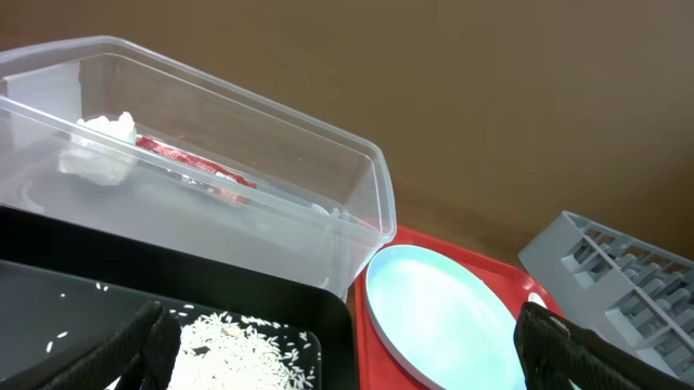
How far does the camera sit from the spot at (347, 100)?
about 57.7 cm
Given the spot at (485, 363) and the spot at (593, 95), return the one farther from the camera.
the spot at (593, 95)
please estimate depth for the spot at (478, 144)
about 62.7 cm
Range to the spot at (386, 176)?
about 35.2 cm
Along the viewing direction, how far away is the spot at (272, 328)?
about 27.8 cm
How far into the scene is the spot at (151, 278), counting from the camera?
about 25.4 cm
